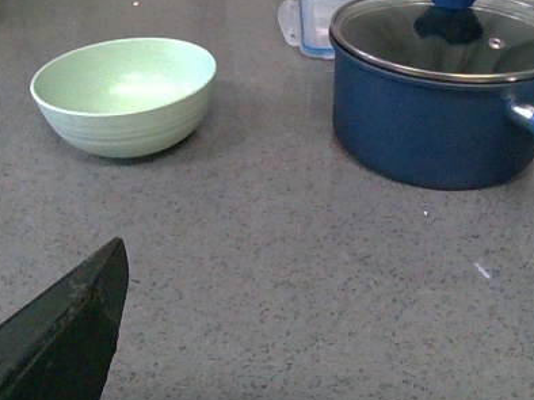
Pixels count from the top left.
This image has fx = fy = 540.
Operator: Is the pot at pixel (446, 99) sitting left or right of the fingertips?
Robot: right
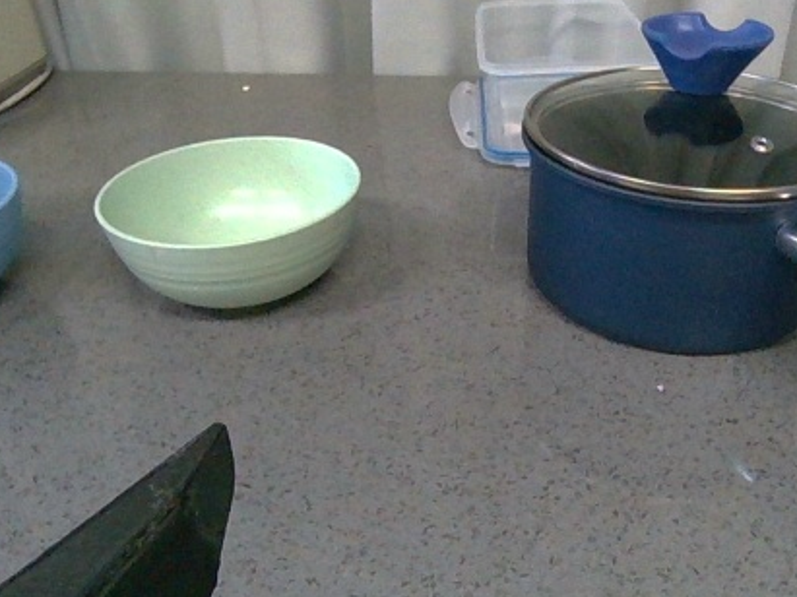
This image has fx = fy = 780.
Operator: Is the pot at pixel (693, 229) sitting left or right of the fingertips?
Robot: right
